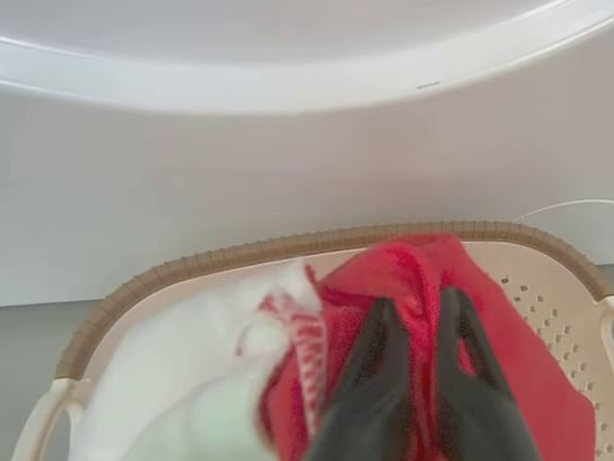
the spot at pixel (44, 340) depth beyond the spot at pixel (95, 369) = 0.146 m
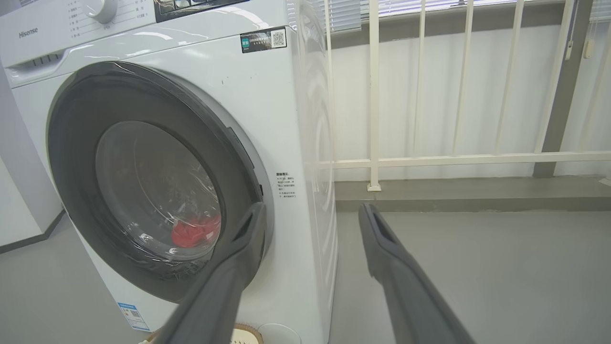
the spot at pixel (548, 72) depth beyond the spot at pixel (110, 29) = 0.567 m
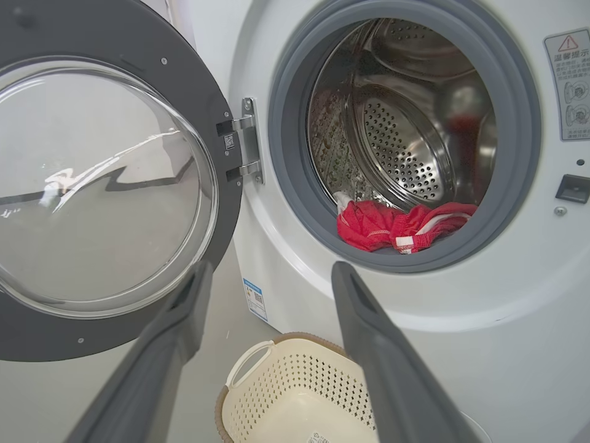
the spot at pixel (432, 223) depth beyond the spot at pixel (67, 68) = 0.129 m
